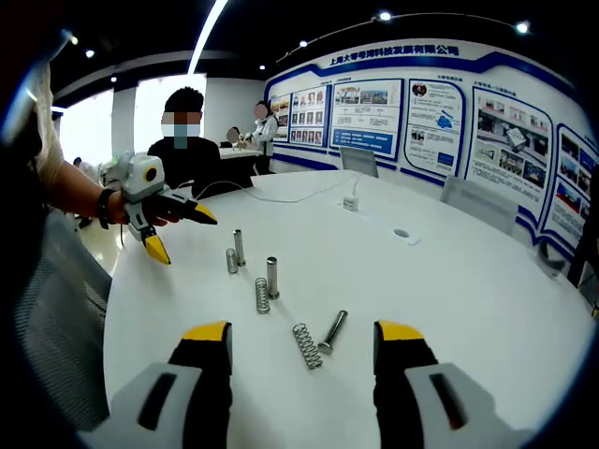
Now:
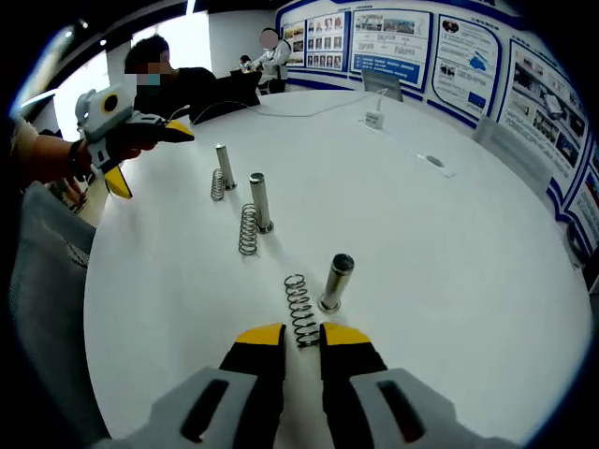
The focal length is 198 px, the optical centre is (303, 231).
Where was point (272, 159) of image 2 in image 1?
[271, 242]
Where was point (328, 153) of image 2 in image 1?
[315, 237]
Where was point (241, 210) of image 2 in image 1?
[254, 282]
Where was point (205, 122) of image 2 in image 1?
[206, 198]
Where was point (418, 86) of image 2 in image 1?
[392, 156]
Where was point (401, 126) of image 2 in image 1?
[375, 205]
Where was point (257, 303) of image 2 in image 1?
[274, 345]
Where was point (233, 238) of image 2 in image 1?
[250, 302]
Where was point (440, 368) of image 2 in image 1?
hidden
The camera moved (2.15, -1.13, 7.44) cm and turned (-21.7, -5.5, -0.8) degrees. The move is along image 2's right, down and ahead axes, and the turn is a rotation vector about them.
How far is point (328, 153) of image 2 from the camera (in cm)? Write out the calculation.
Same point in image 1: (315, 237)
Lens distortion: small
With the camera's turn undone = (315, 237) rotated by (21.7, 5.5, 0.8) degrees = (336, 159)
Disparity in x = 336 − 328 = 8 px, too small to triangulate
Depth by eye ≈ 28.8 cm
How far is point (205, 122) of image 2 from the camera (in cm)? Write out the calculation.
Same point in image 1: (206, 198)
Lens distortion: too large to triangulate
Depth by eye ≈ 44.2 cm
